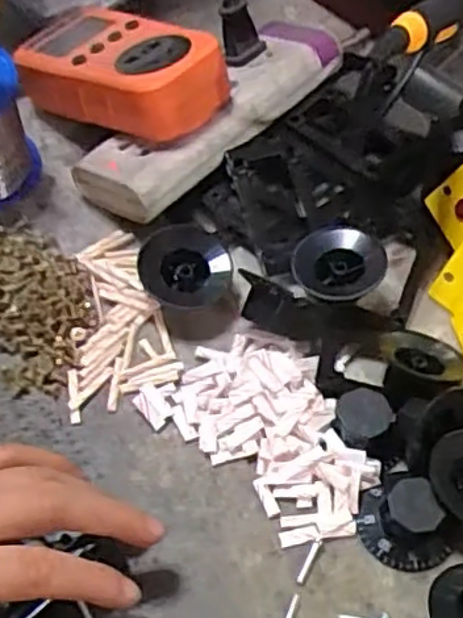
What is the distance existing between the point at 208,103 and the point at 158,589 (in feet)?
0.82

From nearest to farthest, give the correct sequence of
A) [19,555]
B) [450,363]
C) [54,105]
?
1. [19,555]
2. [450,363]
3. [54,105]

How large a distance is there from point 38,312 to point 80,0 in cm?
22.2

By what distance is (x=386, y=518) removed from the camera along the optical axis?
1.145ft

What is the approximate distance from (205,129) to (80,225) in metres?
0.09

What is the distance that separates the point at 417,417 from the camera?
356 mm

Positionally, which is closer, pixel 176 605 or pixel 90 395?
pixel 176 605

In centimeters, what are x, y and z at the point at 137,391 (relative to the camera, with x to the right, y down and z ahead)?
(-4.7, 4.3, 39.2)

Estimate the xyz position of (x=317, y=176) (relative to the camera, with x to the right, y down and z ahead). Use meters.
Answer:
(0.051, -0.075, 0.468)

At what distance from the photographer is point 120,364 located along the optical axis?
1.322 feet

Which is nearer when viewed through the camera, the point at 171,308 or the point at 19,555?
the point at 19,555

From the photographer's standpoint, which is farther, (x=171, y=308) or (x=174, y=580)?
(x=171, y=308)

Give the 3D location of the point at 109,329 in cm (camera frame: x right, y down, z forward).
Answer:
(-6.3, 1.2, 41.0)

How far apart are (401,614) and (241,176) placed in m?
0.25

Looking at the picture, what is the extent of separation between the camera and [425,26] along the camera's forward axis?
36.2 centimetres

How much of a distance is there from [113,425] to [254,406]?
0.231 feet

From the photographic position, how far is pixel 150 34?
0.46 meters

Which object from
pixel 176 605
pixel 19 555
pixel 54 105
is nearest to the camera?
pixel 19 555

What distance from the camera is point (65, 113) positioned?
1.571ft

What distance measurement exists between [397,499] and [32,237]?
0.802ft

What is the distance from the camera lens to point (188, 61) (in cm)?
41.9

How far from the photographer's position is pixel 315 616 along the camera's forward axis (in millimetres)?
332

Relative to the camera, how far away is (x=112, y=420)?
387mm
